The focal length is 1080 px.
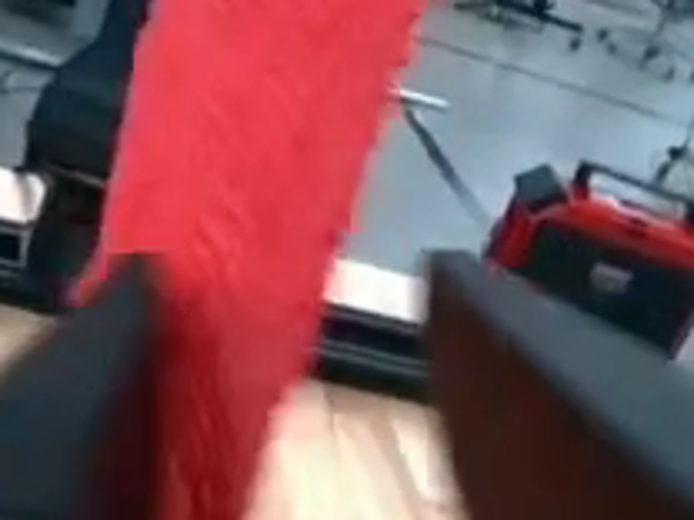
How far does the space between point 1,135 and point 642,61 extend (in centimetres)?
326.0

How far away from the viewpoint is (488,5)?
502.2cm

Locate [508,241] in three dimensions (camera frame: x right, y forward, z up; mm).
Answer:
(376, 2684, 52)

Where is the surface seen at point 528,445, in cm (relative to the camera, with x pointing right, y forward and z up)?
(1.3, 8.2, -1.3)

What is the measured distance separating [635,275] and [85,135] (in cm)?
224.7

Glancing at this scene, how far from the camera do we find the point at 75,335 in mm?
82

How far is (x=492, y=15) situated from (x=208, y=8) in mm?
5091

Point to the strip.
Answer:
[318,1]

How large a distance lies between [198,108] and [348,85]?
0.023 m

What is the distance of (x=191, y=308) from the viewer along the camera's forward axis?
0.106 m

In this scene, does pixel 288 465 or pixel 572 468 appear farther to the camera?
pixel 288 465

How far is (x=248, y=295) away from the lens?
0.325ft

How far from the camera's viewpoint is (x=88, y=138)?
60.7 cm

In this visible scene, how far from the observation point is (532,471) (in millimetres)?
82

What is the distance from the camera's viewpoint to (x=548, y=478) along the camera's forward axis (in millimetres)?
79

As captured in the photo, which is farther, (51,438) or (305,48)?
(305,48)

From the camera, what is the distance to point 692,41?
16.048 ft

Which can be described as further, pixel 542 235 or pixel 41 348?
pixel 542 235
